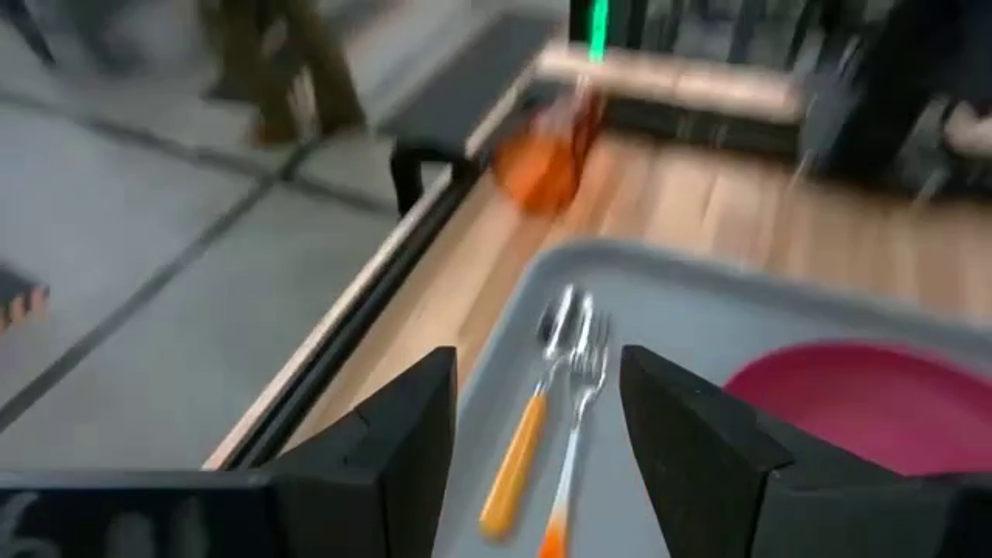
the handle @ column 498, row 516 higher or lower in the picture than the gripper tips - lower
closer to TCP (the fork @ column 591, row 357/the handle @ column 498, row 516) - the handle
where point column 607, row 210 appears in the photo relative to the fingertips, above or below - above
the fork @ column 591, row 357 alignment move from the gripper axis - right: 5.7 cm; down: 12.3 cm
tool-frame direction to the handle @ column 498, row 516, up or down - down
